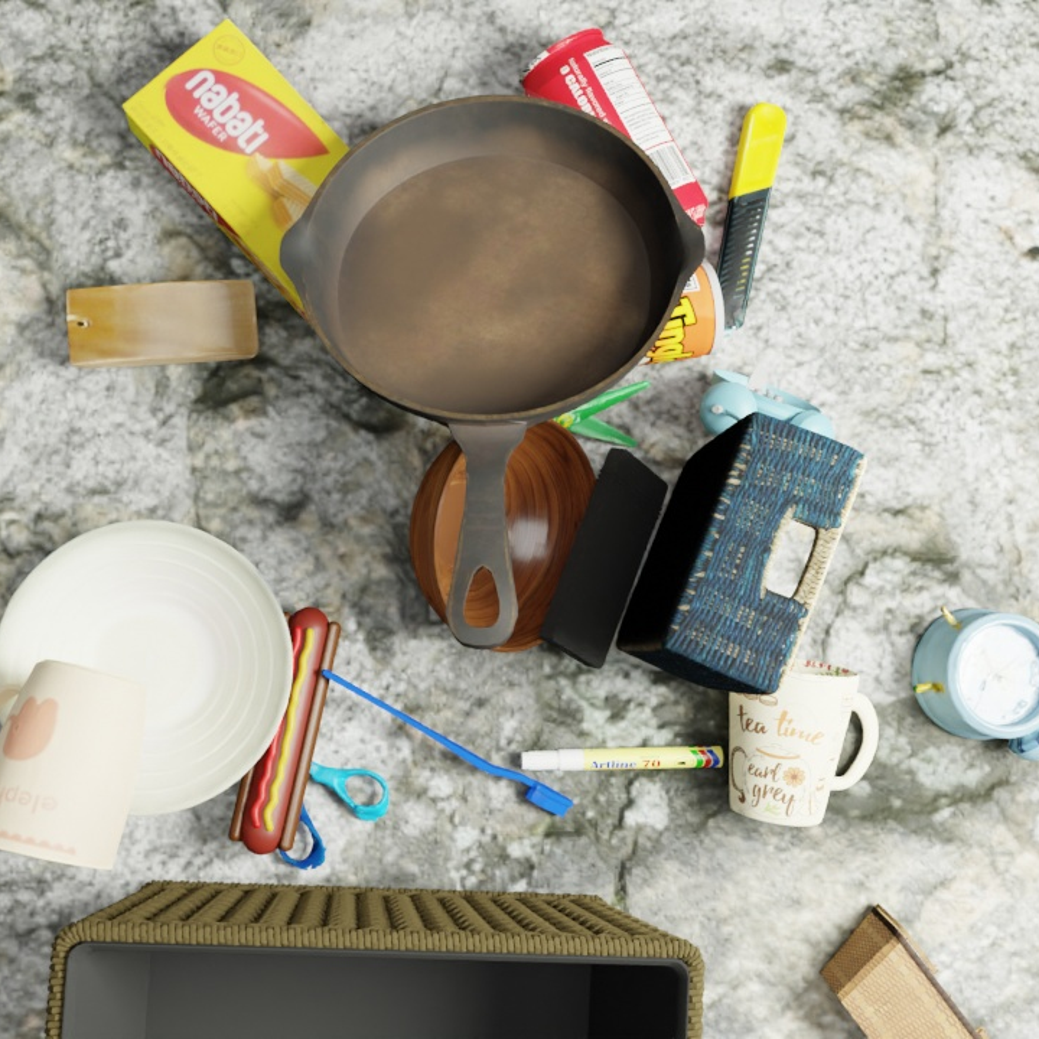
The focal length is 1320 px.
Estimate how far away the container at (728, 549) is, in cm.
79.5
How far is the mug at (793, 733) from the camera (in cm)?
86.1
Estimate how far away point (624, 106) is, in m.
0.826
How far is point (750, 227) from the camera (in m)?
0.889
